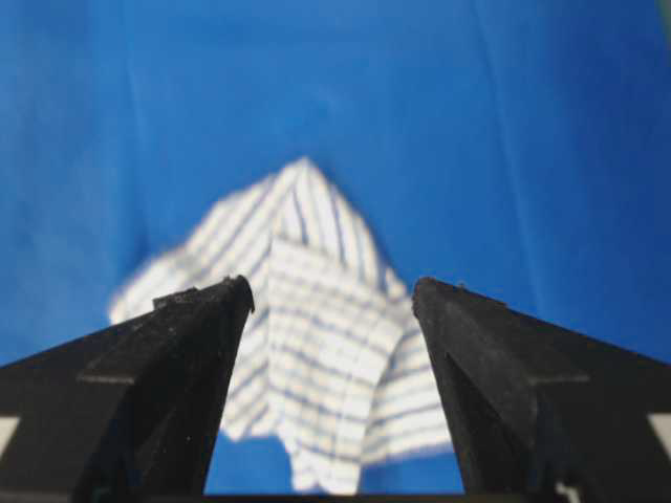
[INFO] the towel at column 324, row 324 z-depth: 46.5 cm
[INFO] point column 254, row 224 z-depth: 49.2 cm
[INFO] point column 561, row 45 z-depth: 54.3 cm
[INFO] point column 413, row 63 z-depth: 53.3 cm
